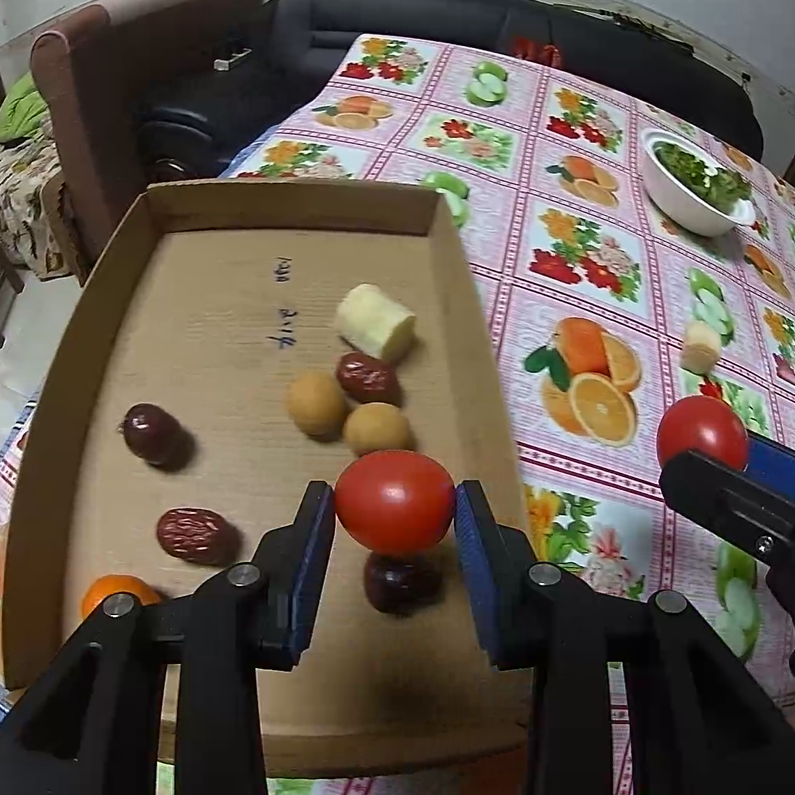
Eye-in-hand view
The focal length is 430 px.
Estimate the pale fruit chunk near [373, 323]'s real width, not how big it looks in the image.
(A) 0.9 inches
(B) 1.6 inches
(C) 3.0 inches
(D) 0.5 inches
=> B
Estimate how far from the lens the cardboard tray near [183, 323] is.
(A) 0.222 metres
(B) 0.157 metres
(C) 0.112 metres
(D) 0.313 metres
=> A
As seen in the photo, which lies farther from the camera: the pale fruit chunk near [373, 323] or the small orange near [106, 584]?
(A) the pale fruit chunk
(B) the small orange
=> A
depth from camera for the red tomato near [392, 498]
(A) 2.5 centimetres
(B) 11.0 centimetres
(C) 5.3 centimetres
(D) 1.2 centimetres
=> B
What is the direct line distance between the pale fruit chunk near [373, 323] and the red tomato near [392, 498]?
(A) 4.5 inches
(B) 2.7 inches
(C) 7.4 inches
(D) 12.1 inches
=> A
